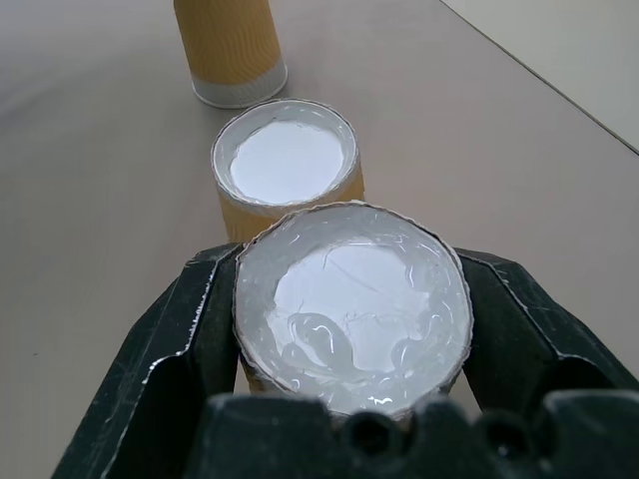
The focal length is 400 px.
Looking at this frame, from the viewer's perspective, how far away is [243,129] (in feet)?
0.487

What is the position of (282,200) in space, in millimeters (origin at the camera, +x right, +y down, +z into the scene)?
(-11, -13, 131)

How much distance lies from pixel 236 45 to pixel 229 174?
0.476ft

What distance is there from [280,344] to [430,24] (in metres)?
0.348

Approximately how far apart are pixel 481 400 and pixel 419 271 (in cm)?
2.8

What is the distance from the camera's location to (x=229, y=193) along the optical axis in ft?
0.440

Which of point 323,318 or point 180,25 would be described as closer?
point 323,318

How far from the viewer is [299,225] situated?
92mm

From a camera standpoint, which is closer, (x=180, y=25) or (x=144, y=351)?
(x=144, y=351)

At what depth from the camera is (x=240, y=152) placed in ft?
0.471

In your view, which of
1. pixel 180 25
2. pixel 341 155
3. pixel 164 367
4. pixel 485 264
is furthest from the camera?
pixel 180 25

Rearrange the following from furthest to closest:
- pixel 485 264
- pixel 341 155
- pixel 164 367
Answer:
1. pixel 341 155
2. pixel 485 264
3. pixel 164 367

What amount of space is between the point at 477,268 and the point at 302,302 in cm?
3.8

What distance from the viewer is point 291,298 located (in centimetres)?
8.3

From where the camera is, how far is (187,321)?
0.064 m

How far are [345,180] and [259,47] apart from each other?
0.535 feet

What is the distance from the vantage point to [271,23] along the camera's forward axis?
0.257 metres

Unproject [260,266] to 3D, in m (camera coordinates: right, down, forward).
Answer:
(-0.012, 0.006, 0.087)

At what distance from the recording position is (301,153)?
0.467 feet

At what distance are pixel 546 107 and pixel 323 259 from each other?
0.259 meters

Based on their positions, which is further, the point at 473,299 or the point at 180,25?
the point at 180,25

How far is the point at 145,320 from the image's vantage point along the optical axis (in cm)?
6.4

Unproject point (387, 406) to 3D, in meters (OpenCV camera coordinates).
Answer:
(0.013, 0.029, 0.069)
